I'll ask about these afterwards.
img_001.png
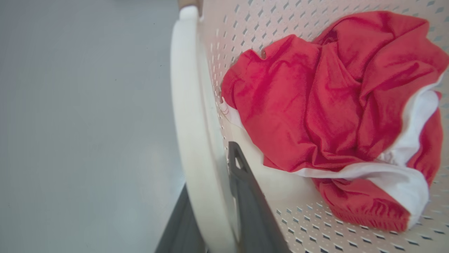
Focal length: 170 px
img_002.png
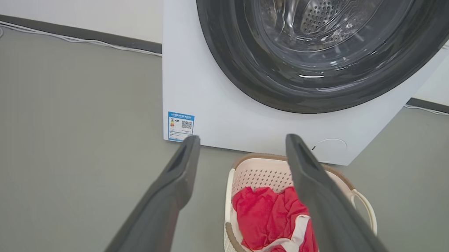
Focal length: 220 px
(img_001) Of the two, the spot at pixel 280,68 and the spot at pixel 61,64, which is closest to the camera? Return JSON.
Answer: {"value": "spot at pixel 280,68"}
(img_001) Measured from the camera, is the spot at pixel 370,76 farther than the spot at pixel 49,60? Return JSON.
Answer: {"value": false}
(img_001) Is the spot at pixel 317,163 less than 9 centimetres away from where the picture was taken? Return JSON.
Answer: {"value": false}
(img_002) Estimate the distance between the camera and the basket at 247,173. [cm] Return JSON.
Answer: {"value_cm": 56.6}
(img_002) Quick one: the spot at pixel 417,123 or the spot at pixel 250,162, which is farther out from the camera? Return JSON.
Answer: {"value": "spot at pixel 417,123"}
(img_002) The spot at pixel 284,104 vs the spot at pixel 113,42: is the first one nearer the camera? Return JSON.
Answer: {"value": true}
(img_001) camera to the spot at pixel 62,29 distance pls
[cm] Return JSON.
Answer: {"value_cm": 37.7}
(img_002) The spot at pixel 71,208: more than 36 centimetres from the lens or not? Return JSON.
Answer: {"value": true}
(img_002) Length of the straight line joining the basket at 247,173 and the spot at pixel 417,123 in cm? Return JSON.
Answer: {"value_cm": 123.5}
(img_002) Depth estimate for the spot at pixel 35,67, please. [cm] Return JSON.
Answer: {"value_cm": 84.5}
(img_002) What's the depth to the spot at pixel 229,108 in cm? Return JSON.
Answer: {"value_cm": 62.9}
